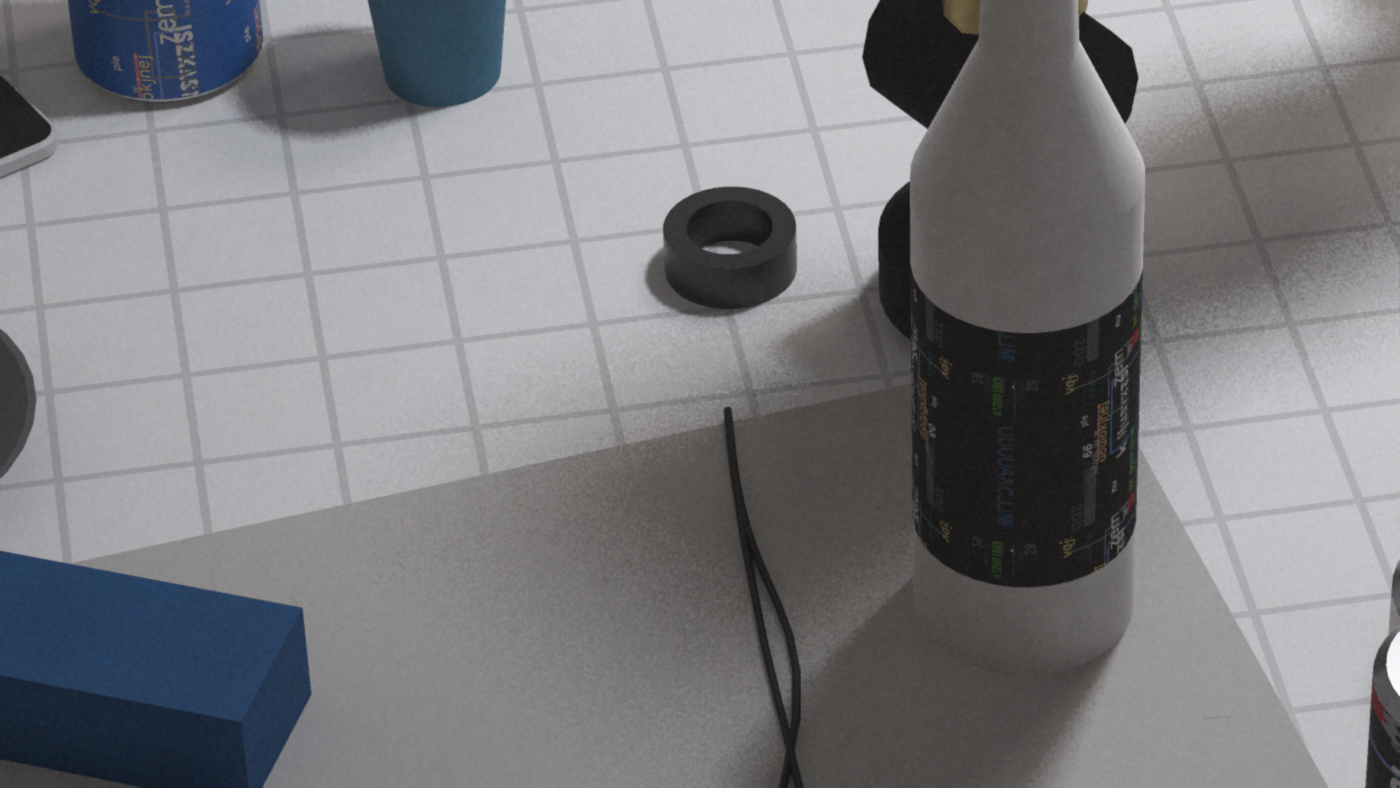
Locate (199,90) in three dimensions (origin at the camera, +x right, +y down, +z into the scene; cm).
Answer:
(-19.4, -11.8, 212.6)

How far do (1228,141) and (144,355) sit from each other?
42.1 centimetres

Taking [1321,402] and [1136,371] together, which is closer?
[1136,371]

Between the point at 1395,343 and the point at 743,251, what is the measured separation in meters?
0.245

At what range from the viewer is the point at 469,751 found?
184.3cm

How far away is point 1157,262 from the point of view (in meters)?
2.036

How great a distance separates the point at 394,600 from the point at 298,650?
66mm

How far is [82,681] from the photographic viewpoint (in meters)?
1.817

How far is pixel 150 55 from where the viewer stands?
2.111 metres

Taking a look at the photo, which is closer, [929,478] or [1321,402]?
[929,478]

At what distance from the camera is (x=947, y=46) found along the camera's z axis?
192.8 centimetres

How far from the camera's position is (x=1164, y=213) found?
2.059 m

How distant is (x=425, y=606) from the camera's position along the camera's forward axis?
1899 millimetres

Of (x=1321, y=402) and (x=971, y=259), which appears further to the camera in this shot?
(x=1321, y=402)

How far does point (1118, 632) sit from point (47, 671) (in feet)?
1.192

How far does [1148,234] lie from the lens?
6.723 ft

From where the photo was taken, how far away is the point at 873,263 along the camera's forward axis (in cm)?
204.1

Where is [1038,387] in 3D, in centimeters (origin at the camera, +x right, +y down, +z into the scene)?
(11.0, -0.2, 178.2)

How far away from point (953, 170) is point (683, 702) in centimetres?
22.4

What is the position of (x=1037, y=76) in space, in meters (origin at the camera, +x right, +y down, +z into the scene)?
(0.106, -0.100, 1.728)

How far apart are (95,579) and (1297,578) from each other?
413mm
